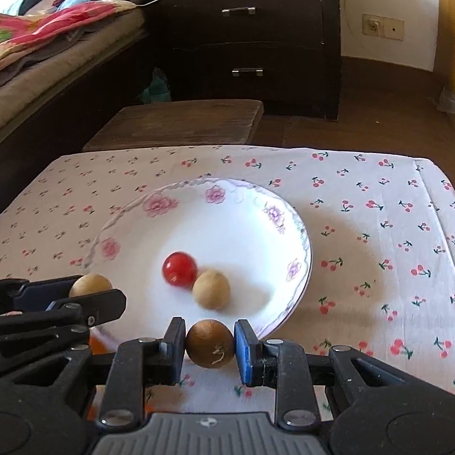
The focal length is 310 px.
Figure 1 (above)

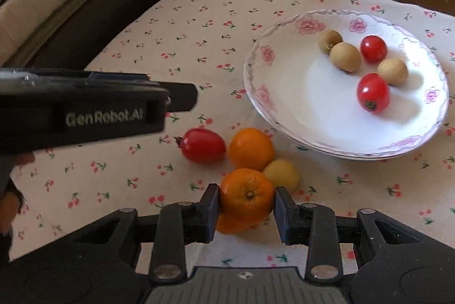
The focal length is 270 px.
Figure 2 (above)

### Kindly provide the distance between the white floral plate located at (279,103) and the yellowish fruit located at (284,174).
7 cm

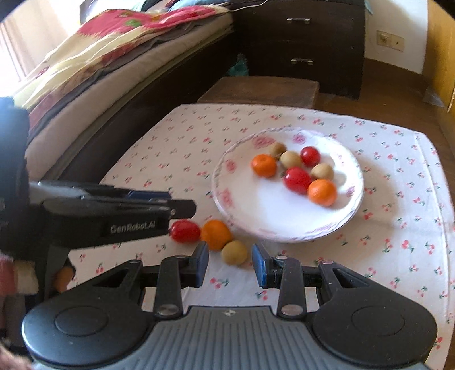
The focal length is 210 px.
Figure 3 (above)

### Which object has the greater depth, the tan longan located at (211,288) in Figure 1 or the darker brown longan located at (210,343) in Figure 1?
The tan longan

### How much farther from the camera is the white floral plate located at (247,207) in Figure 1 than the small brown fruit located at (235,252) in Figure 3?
7 cm

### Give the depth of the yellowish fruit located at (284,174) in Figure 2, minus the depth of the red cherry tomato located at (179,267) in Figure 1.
-6 cm

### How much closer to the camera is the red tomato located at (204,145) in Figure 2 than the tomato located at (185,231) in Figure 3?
3 cm

